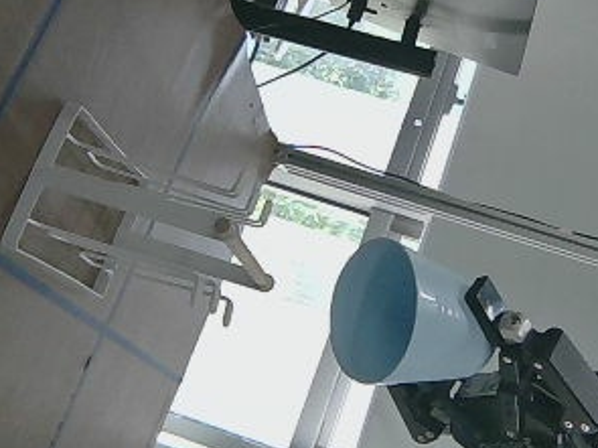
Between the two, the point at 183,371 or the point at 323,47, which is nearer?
the point at 323,47

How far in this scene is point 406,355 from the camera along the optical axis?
1.833 feet

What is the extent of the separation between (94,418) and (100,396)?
0.027 metres

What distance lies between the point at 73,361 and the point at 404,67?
0.586 metres

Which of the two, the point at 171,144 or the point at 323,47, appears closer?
the point at 171,144

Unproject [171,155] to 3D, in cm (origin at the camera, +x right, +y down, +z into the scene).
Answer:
(-14.5, -8.0, 109.5)

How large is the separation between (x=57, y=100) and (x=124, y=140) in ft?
0.531

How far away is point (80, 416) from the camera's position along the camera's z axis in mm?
1094

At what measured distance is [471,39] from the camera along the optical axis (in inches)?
51.57

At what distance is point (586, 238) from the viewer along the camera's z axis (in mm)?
1438

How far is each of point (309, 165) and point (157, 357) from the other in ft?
1.331

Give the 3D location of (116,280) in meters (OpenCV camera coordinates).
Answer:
(-0.199, 0.061, 1.065)

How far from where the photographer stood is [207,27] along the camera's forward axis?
3.524 ft

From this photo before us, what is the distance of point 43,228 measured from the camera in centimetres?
82.4

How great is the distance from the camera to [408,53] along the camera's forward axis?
4.195ft

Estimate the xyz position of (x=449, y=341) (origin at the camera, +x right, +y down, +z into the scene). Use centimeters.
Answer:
(9.1, 7.1, 57.0)

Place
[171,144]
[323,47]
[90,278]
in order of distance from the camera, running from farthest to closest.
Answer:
[323,47] > [171,144] > [90,278]

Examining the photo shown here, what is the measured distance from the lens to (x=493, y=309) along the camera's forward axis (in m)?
0.597

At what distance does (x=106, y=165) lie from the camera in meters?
0.924

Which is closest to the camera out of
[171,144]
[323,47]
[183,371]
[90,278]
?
[90,278]

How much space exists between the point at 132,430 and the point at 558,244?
68.5 centimetres

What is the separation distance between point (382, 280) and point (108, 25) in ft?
1.278

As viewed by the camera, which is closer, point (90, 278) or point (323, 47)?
point (90, 278)
